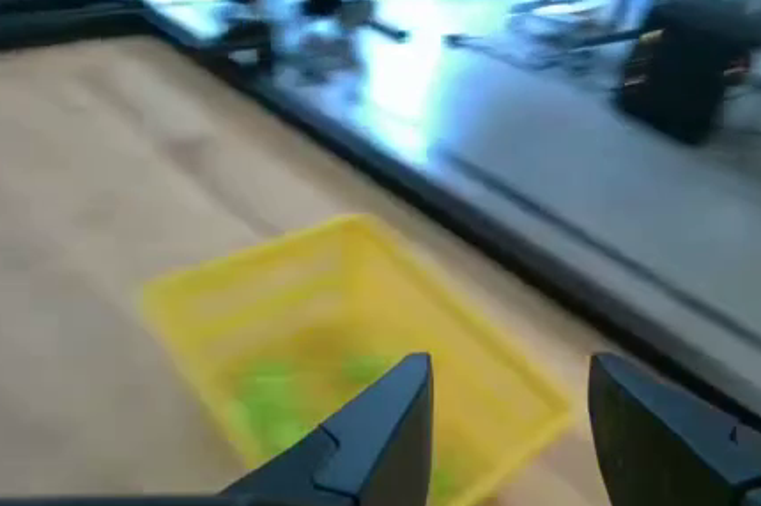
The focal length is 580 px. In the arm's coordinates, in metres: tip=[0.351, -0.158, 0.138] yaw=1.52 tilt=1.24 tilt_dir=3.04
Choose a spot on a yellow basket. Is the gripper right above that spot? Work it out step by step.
Yellow basket: pixel (347, 367)
Where the gripper would land: below the image
Error right in the image: about -0.050 m
Error up in the image: about 0.120 m
Image right, in the arm's axes = (cos(yaw), sin(yaw)) = (cos(1.52), sin(1.52)) = (0.051, 0.999)
Image up, in the arm's axes = (-sin(yaw), cos(yaw)) = (-0.999, 0.051)
Move = error right * image right + error up * image up = -0.050 * (0.051, 0.999) + 0.120 * (-0.999, 0.051) = (-0.122, -0.044) m
New position = tip + move = (0.351, -0.158) + (-0.122, -0.044) = (0.229, -0.202) m
Length of the move = sqrt((-0.122)^2 + (-0.044)^2) = 0.130 m
Lined up (within 0.02 m)? 0.130 >= 0.02, so no
